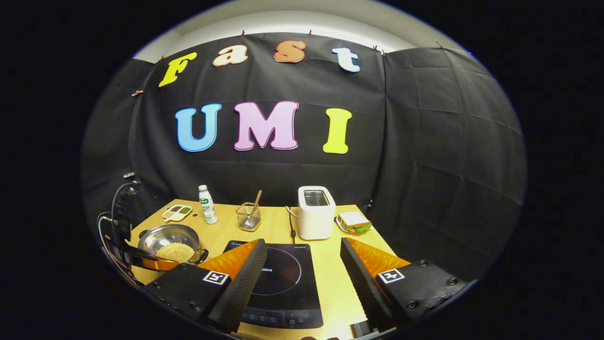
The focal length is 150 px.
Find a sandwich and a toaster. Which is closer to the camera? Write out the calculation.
Sandwich: pixel (354, 221), depth ≈ 58.6 cm
Toaster: pixel (316, 212), depth ≈ 50.2 cm
Comparison: 50.2 < 58.6
Closer to the camera: toaster
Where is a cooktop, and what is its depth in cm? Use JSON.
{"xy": [283, 283], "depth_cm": 30.3}
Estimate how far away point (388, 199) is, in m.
0.985
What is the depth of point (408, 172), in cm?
83.3
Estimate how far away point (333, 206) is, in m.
0.518
